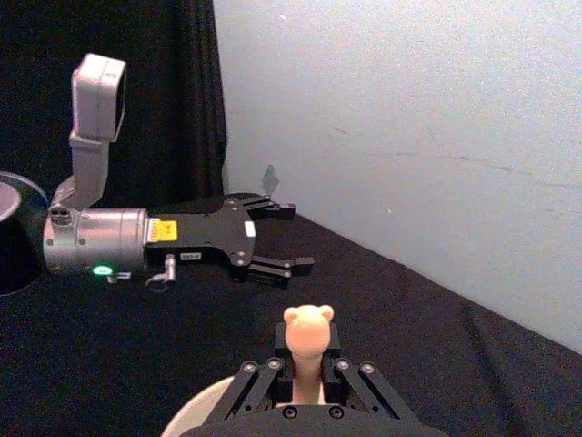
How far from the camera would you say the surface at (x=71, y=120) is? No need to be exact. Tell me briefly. Estimated at 79 cm.
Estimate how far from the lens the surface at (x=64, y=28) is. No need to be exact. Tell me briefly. About 74 cm from the camera.
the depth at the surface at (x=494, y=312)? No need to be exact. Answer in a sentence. The surface at (x=494, y=312) sits about 44 cm away.
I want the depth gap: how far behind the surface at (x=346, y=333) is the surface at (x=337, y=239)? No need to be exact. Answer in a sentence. It's 23 cm deeper.
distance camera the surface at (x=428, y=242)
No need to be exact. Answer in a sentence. It's 51 cm away.
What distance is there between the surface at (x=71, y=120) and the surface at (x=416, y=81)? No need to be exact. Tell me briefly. Close to 73 cm.
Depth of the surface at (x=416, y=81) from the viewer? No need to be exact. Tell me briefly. 47 cm.
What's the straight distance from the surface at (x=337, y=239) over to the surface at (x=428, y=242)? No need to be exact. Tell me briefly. Roughly 17 cm in a straight line.
